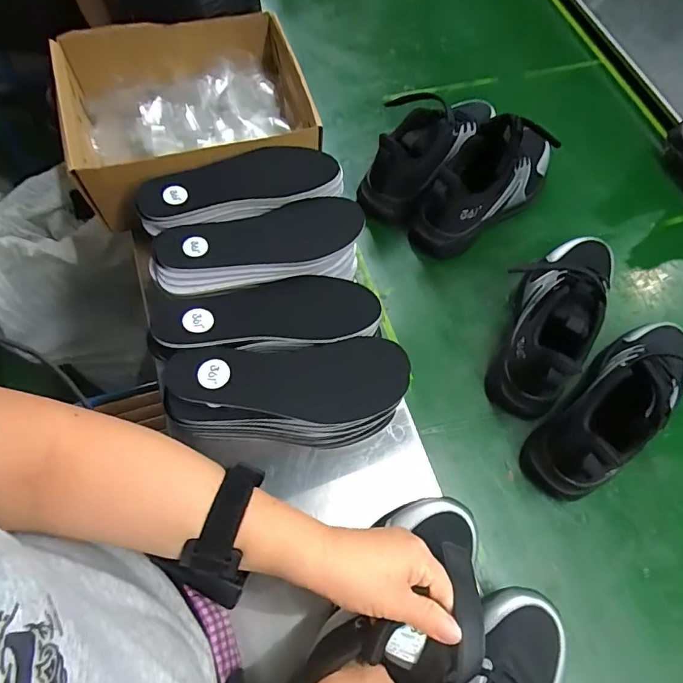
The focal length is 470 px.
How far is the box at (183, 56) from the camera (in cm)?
55.2
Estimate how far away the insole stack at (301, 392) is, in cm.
44.1
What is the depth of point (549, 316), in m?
0.480
